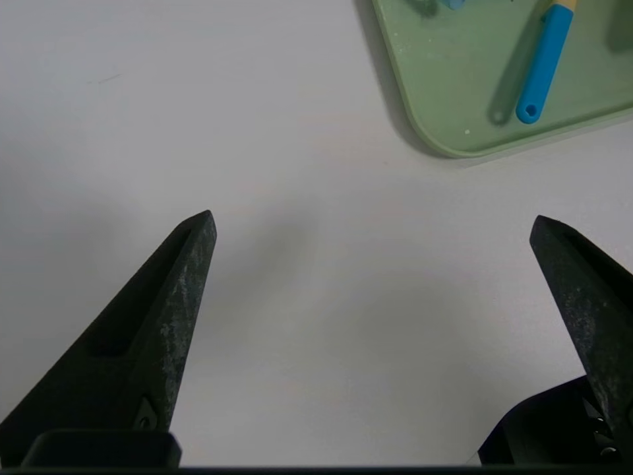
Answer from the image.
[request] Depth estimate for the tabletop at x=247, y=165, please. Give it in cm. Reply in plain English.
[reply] Somewhere near 23.0 centimeters.
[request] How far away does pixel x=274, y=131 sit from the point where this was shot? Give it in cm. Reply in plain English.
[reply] Approximately 23.2 centimeters.
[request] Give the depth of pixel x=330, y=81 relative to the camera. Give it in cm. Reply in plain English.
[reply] 23.7 centimeters.
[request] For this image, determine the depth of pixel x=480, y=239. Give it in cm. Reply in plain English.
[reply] Pixel x=480, y=239 sits about 24.1 centimeters away.
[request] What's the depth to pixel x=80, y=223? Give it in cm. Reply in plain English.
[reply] Looks like 22.1 centimeters.
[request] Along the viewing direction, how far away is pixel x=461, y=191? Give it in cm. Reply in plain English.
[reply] It's about 24.1 centimeters away.
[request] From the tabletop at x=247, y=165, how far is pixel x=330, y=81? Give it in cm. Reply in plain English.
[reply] Approximately 6.6 centimeters.
